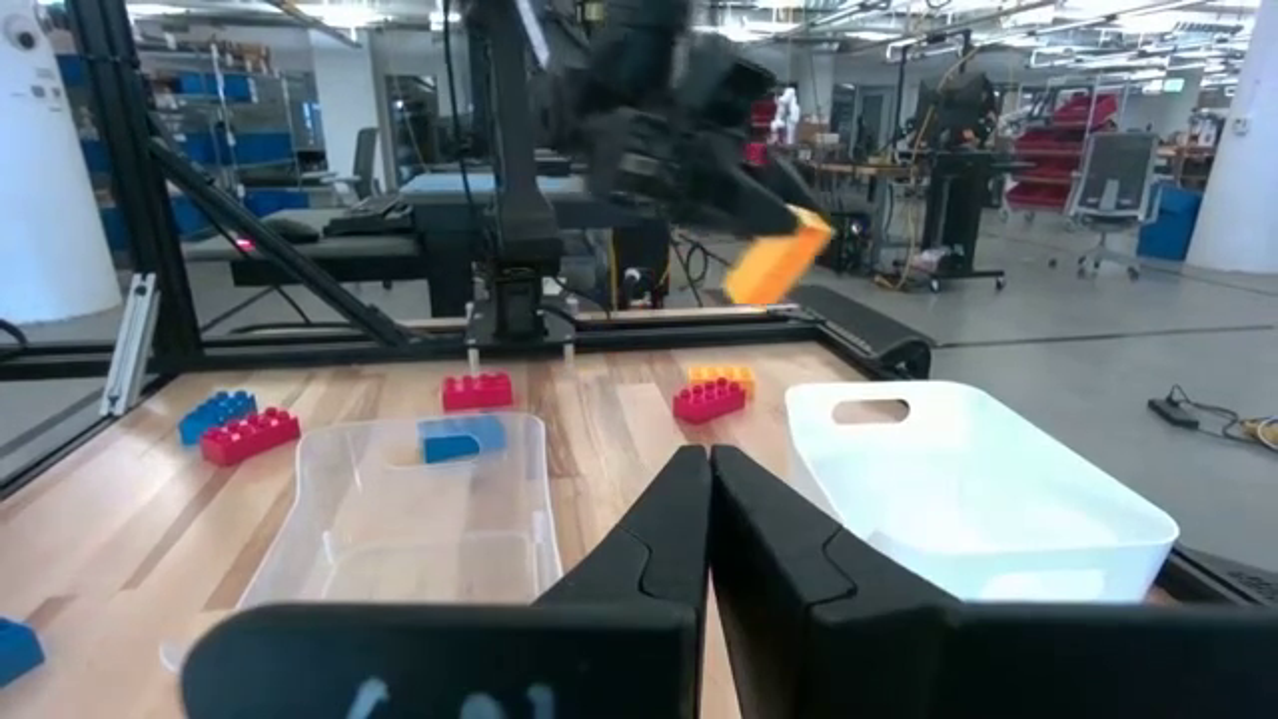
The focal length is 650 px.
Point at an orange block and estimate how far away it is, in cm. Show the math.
Location: (779, 258)
Opposite edges: (755, 241), (797, 277)
Span in the image = √((797 - 755)² + (277 - 241)²) = 55 px
Physical span ≈ 3.5 cm
Depth = focal length × physical span / span in the image = 650 × 3.5 / 55 = 41.4 cm
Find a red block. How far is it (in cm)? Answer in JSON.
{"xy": [264, 430], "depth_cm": 51.6}
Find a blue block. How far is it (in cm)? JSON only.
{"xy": [228, 406], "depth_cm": 55.1}
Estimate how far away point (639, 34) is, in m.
0.442
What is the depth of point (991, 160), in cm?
453.9
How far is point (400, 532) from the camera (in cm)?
40.9
